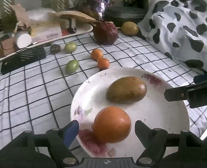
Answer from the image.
[request] What's the distance between the plate at (x=168, y=116) and the brownish mango at (x=126, y=89)? Use inches.
[reply] around 3.8 in
[request] What's the distance between pixel (x=72, y=52) and pixel (x=185, y=53)? Use inches.
[reply] around 13.8 in
[request] What's the distance between pixel (x=194, y=80) and pixel (x=153, y=132)? Use inches.
[reply] around 7.7 in
[request] What's the distance between pixel (x=138, y=143) and pixel (x=41, y=28)? Use inches.
[reply] around 18.2 in
[request] i need the depth for the brownish mango at (x=126, y=89)
Use inches.
[reply] around 8.4 in
[request] Where along the depth axis is the plate at (x=168, y=116), counting from the camera? Use inches.
[reply] around 8.3 in
[request] Am I right that pixel (x=138, y=143) is closer to the camera than pixel (x=72, y=52), or not? (yes/no)
[reply] yes
